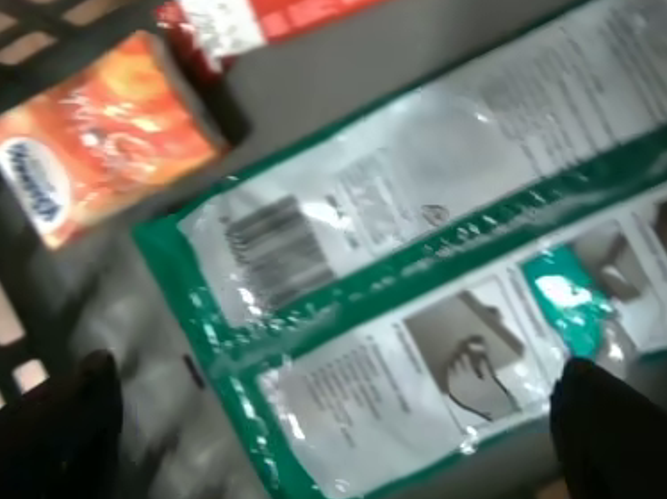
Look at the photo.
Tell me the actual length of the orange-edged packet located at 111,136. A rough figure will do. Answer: ~7 cm
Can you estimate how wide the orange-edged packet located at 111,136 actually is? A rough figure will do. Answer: ~5 cm
